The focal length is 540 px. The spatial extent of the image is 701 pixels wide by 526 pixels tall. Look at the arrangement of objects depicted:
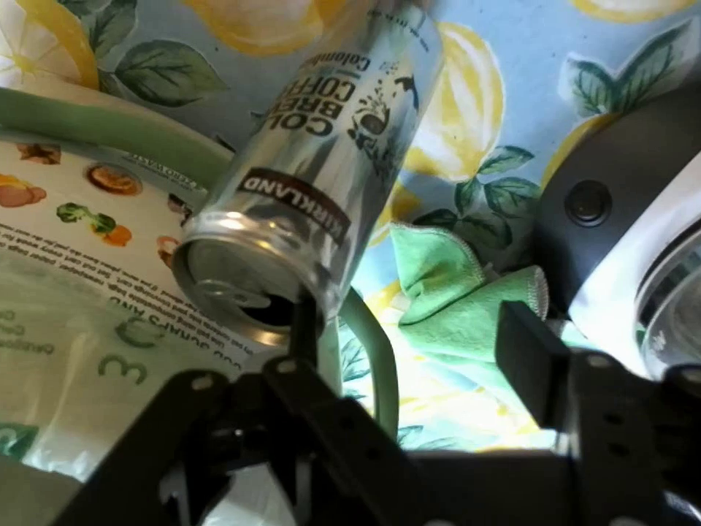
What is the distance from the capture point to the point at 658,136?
257 mm

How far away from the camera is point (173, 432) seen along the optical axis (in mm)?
97

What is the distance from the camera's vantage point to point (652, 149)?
25.7cm

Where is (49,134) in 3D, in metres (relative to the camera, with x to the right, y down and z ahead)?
(-0.129, -0.055, 0.222)

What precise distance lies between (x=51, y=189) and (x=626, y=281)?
26.9cm

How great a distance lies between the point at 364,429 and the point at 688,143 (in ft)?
0.755

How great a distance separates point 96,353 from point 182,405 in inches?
1.93

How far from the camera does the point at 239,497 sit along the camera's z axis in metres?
0.150

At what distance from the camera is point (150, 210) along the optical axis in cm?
22.0

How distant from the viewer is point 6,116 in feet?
0.691

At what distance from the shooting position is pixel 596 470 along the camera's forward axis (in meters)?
0.084

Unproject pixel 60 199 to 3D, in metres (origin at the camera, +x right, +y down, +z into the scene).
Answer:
(-0.111, -0.025, 0.199)

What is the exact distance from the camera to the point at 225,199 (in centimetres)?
15.4

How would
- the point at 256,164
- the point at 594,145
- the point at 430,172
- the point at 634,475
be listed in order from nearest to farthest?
the point at 634,475 < the point at 256,164 < the point at 594,145 < the point at 430,172

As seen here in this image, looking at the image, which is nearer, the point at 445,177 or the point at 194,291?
the point at 194,291

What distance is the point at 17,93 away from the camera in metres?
0.206

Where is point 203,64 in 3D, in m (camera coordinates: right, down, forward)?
(-0.077, -0.103, 0.274)

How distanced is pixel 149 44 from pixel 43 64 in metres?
0.063

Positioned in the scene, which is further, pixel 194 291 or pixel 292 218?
pixel 194 291

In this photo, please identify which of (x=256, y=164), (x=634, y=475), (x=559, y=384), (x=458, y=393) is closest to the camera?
(x=634, y=475)

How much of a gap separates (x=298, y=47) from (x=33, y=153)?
0.433 feet

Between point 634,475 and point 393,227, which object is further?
point 393,227

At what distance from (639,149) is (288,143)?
0.597 feet
